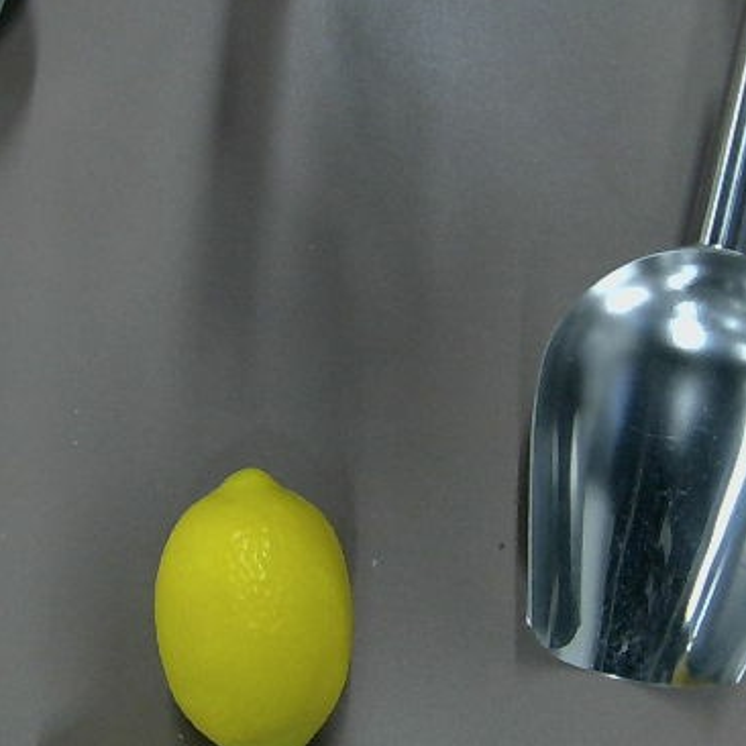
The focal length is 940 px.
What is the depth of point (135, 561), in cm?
35.2
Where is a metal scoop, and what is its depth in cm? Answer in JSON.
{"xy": [694, 412], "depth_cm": 31.1}
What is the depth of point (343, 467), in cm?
34.9
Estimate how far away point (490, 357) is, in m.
0.349
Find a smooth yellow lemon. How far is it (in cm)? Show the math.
Pixel: (253, 592)
Edges: (155, 619), (351, 619)
Size in the image = 351 - 155 = 196 px
Physical size ≈ 6.1 cm
Depth = focal length × physical size / size in the image = 940 × 6.1 / 196 = 29.3 cm
